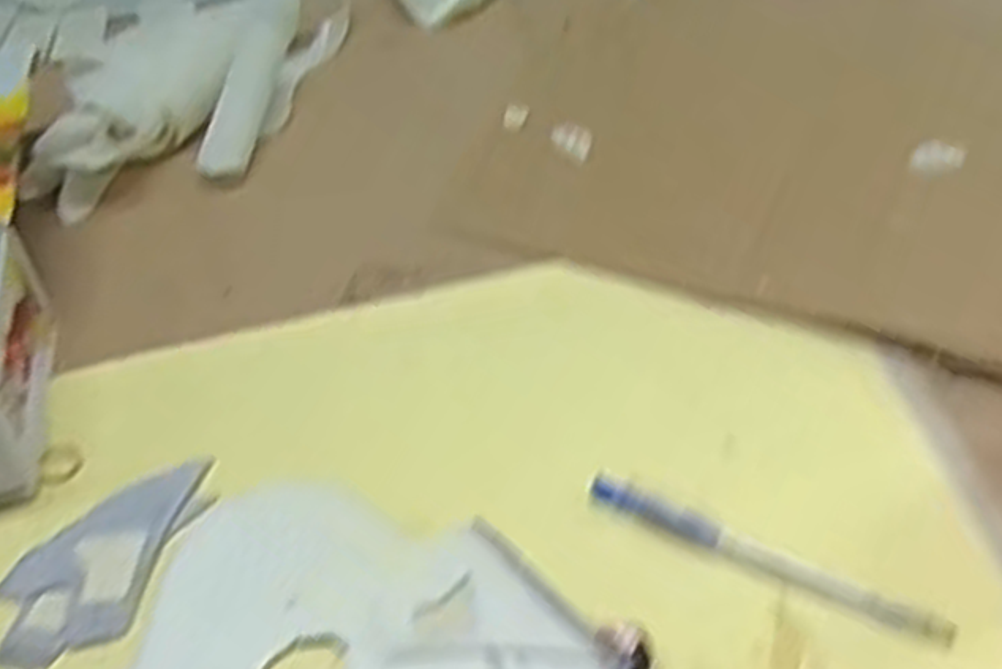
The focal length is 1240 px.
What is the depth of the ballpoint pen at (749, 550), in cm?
46.5
